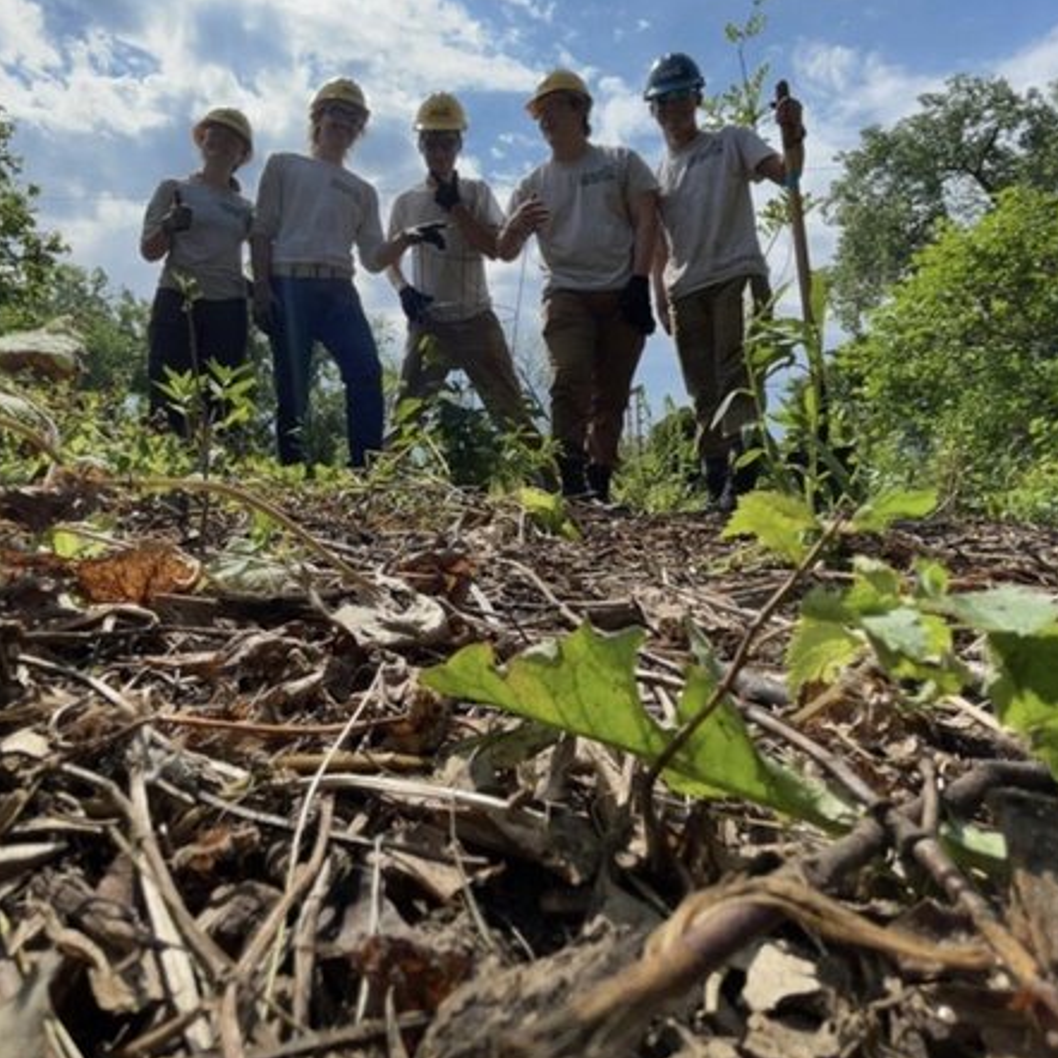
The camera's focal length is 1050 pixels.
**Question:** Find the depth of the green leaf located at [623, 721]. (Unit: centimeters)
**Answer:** Somewhere near 36.4 cm.

